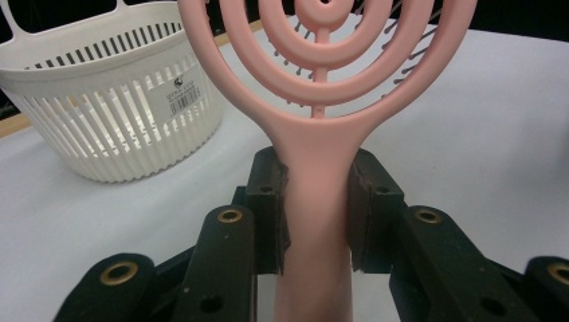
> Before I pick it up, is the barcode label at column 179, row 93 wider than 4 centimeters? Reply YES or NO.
NO
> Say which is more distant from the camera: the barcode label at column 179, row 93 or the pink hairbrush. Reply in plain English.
Between the barcode label at column 179, row 93 and the pink hairbrush, the greater distance from the camera belongs to the barcode label.
